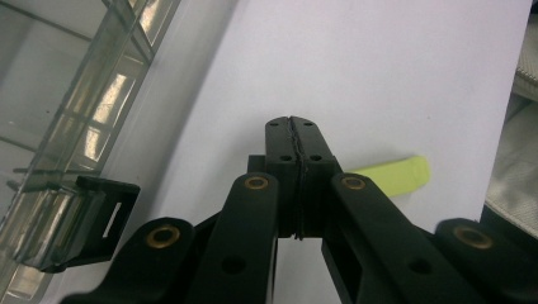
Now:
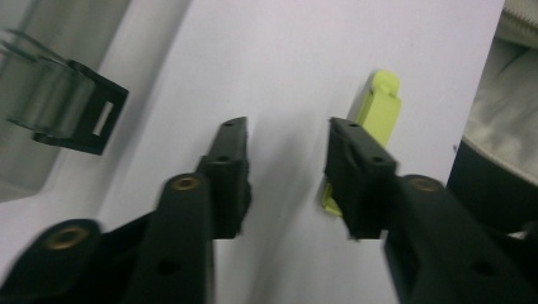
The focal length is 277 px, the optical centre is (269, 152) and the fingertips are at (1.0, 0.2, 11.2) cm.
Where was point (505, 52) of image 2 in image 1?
[513, 104]
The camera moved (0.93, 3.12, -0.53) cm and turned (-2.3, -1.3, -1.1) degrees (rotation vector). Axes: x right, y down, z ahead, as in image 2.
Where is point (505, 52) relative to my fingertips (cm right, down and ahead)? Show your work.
In image 1: (513, 104)
Lens distortion: small
Corrected for the turn = (513, 104) rotated by (2.3, 1.3, 1.1) degrees = (527, 96)
Parallax in y = 96 − 52 = 44 px
Pixels from centre = 96 − 152 = -56 px
Depth = (focal length × move down − pixels from centre × move ahead) / parallax = (277 × 3.12 − (-56) × (-0.53)) / 44 = (864.24 − 29.68) / 44 = 834.56 / 44 = 19.0 cm
Right of the camera ≈ 16.4 cm
Down from the camera ≈ -6.9 cm
From the fingertips = (right, down, depth) − fingertips = (16.4, -6.9, 19.0) − (1.0, 0.2, 11.2) = (15.4, -7.1, 7.8) cm
Would the fingertips close on that exact spot? no
